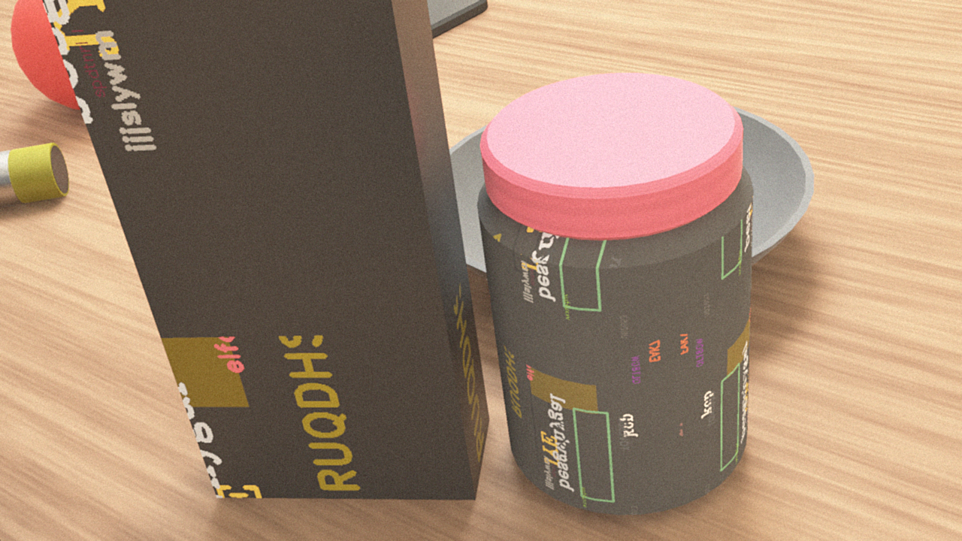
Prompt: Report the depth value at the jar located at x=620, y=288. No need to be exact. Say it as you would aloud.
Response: eleven inches

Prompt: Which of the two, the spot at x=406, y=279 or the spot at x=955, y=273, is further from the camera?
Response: the spot at x=955, y=273

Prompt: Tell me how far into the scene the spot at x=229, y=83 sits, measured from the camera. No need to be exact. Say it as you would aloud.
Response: ten inches

